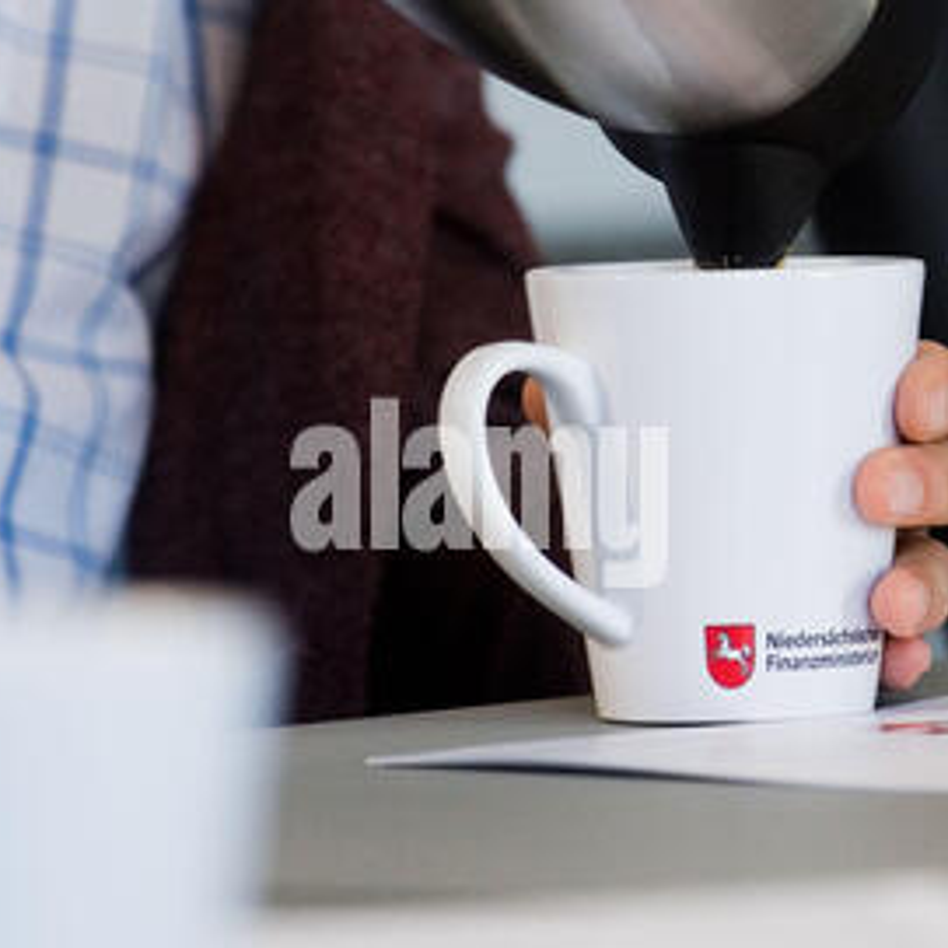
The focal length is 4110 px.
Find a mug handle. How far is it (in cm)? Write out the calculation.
Pixel: (484, 477)
Edge pixels: (487, 348), (599, 641)
Size in pixels = √((599 - 487)² + (641 - 348)²) = 314 px
True size ≈ 7.2 cm
Depth = focal length × true size / size in pixels = 4110 × 7.2 / 314 = 94.2 cm
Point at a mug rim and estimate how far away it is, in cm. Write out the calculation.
Pixel: (732, 274)
Edge pixels: (529, 274), (925, 264)
Size in pixels = √((925 - 529)² + (274 - 264)²) = 396 px
True size ≈ 9.3 cm
Depth = focal length × true size / size in pixels = 4110 × 9.3 / 396 = 96.5 cm
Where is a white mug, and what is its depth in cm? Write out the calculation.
Pixel: (704, 477)
Edge pixels: (690, 267), (722, 722)
Size in pixels = √((722 - 690)² + (722 - 267)²) = 456 px
True size ≈ 10.5 cm
Depth = focal length × true size / size in pixels = 4110 × 10.5 / 456 = 94.6 cm
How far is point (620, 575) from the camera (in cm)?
96.2
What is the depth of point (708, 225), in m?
0.944
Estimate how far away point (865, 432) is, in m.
0.956
